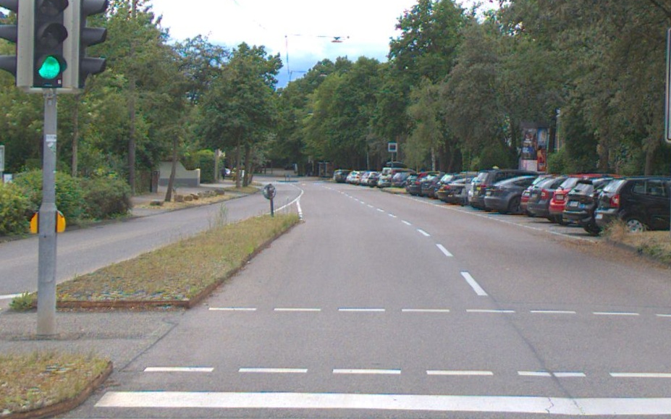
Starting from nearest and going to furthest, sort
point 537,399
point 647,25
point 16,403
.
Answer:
point 16,403
point 537,399
point 647,25

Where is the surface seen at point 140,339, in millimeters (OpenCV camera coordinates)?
(-1711, 1088, 10451)

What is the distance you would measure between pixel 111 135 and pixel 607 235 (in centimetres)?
3547

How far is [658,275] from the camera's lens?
1735cm

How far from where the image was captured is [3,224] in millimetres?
24337

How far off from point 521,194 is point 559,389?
35.9m

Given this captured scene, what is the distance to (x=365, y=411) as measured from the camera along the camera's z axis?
7.36 m

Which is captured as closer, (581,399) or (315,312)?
(581,399)

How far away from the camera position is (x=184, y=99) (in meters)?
47.3

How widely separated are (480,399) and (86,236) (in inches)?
755

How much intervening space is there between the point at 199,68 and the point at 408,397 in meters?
40.4

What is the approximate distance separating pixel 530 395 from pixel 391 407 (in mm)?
1046

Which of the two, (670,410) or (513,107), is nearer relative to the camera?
(670,410)

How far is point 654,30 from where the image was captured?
2349cm

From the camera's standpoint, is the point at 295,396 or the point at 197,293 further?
the point at 197,293

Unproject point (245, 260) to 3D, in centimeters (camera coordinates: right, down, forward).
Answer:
(-134, 74, 1781)

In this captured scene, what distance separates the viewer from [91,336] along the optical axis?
1073 cm

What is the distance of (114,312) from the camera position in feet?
40.8

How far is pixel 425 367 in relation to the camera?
8.94 m

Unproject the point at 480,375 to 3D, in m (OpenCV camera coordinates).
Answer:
(1.07, 1.17, 8.61)

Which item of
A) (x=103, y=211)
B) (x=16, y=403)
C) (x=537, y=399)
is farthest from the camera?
(x=103, y=211)

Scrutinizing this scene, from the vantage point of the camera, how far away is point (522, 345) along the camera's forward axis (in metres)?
10.1

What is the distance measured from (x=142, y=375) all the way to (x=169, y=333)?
234cm
